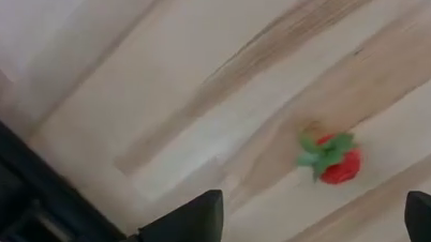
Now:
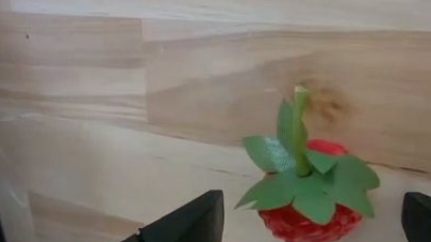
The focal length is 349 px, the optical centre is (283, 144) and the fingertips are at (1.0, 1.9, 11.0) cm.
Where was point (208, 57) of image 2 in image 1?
[255, 146]
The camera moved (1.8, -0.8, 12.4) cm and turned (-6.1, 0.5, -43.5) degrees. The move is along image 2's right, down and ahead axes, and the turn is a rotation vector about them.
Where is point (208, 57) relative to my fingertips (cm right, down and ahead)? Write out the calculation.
In image 1: (255, 146)
Lens distortion: small
Without the rotation = (255, 146) rotated by (6.1, -0.5, 43.5) degrees = (272, 91)
Disparity in x = 272 − 208 = 64 px
Pixels from centre = 272 − 283 = -11 px
Depth = (focal length × move right − pixels from centre × move ahead) / disparity = (349 × 1.8 − (-11) × 12.4) / 64 = (628.2 − (-136.4)) / 64 = 764.6 / 64 = 11.9 cm
Right of the camera = (x − centre x) × depth / focal length = (208 − 283) × 11.9 / 349 = -2.6 cm
Down from the camera = (y − centre y) × depth / focal length = (57 − 144) × 11.9 / 349 = -3.0 cm
Offset = (right, down, depth) − fingertips = (-2.6, -3.0, 11.9) − (1.0, 1.9, 11.0) = (-3.6, -4.9, 0.9) cm
Is that point where the fingertips would close? no
